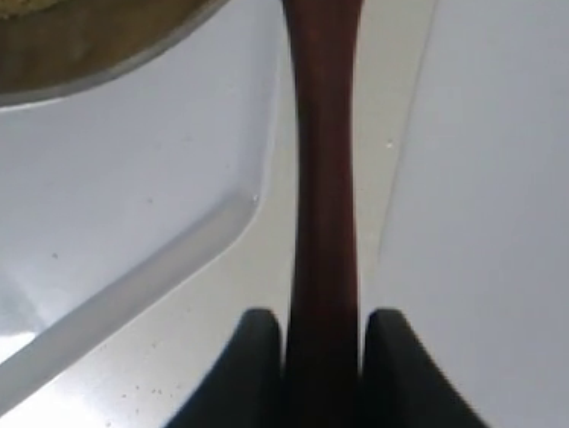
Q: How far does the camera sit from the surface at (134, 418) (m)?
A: Its depth is about 0.469 m.
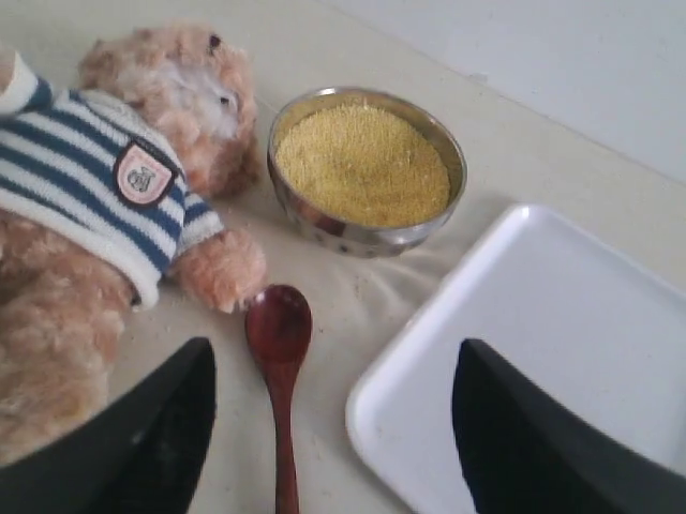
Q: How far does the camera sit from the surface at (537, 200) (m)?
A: Its depth is about 0.461 m.
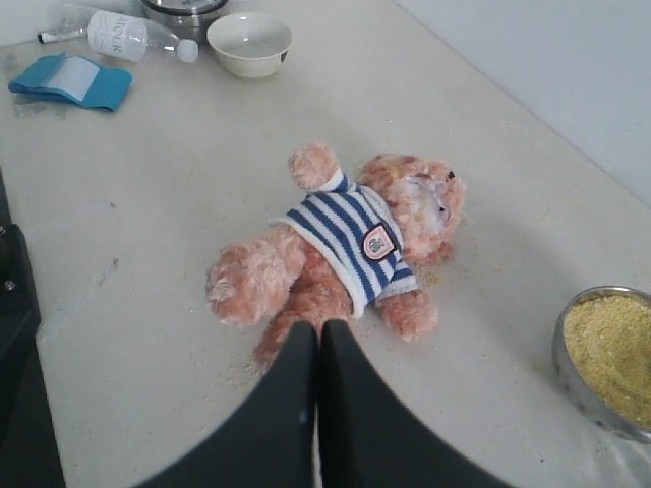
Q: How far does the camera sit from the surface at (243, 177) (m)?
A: Its depth is about 0.635 m.
